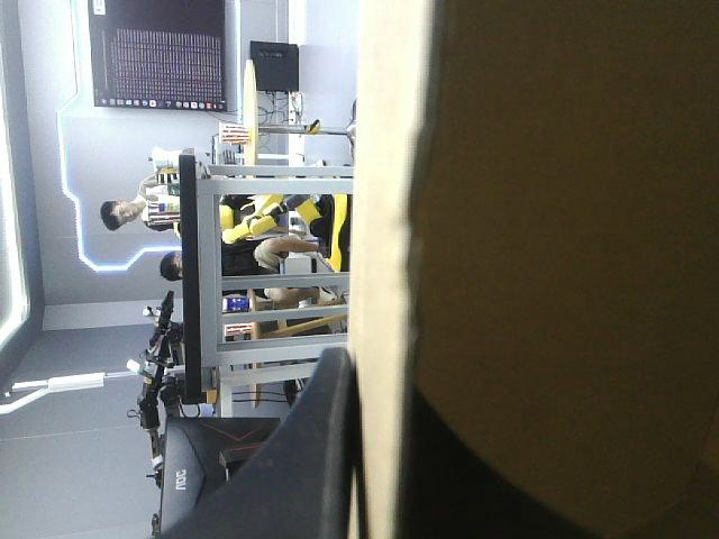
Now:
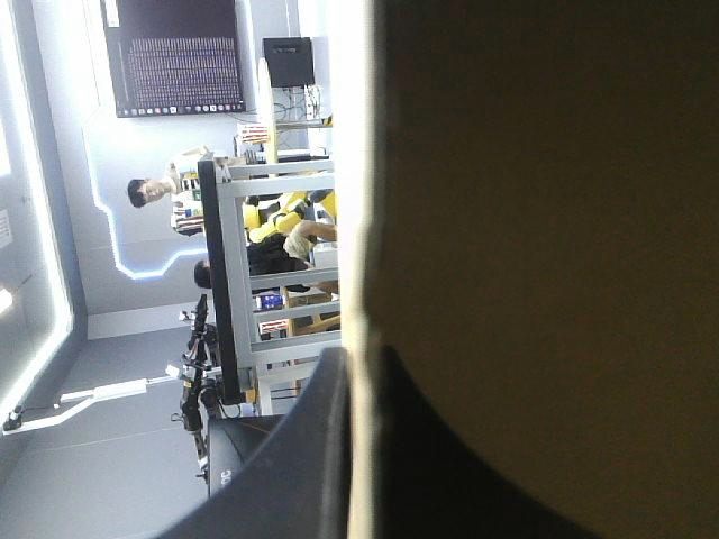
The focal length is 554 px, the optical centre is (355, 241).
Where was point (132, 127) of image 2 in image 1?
[108, 117]
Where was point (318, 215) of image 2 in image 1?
[291, 221]
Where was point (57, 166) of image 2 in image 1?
[27, 150]
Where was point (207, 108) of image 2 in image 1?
[187, 104]
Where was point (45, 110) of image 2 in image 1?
[20, 92]
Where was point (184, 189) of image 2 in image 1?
[160, 183]
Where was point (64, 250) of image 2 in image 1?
[27, 237]
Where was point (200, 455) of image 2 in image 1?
[154, 454]
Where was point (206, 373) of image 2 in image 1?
[167, 370]
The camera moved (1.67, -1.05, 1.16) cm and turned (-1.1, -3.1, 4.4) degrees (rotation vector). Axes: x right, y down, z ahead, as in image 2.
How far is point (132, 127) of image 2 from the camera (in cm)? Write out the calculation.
Match in image 1: (108, 117)
Lens distortion: small
With the camera's turn undone = (108, 117) rotated by (1.1, 3.1, -4.4) degrees = (133, 127)
Disparity in x = 133 - 132 = 1 px, too small to triangulate
Depth ≈ 541.0 cm
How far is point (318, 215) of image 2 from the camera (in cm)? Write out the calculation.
Match in image 1: (291, 221)
Lens distortion: small
With the camera's turn undone = (291, 221) rotated by (1.1, 3.1, -4.4) degrees = (319, 214)
Disparity in x = 319 - 318 = 1 px, too small to triangulate
Depth ≈ 380.0 cm
